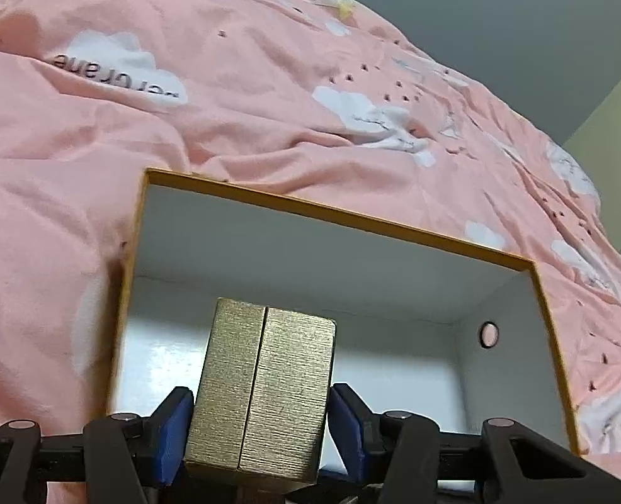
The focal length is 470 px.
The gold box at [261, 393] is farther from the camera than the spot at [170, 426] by 2.7 centimetres.
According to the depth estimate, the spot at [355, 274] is 34.5 centimetres from the camera.
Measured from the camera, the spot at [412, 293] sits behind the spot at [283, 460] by 24.7 centimetres.
